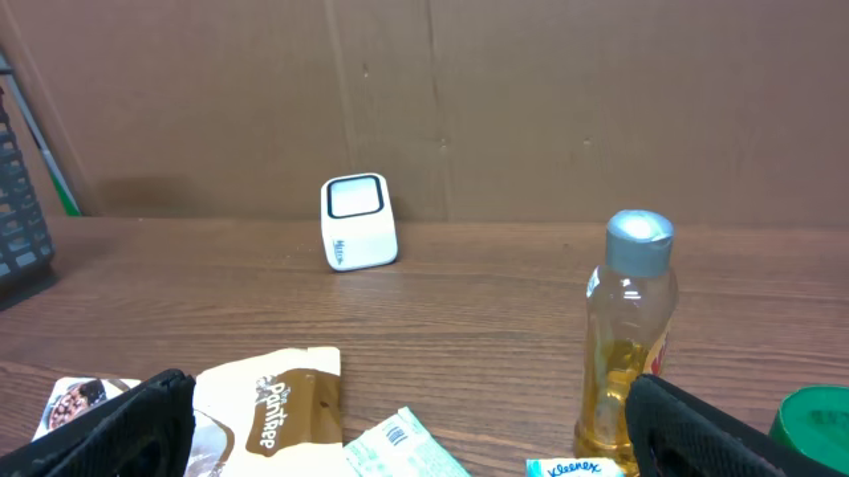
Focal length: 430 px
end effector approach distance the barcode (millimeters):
133
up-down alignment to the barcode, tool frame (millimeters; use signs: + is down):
170
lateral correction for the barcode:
left
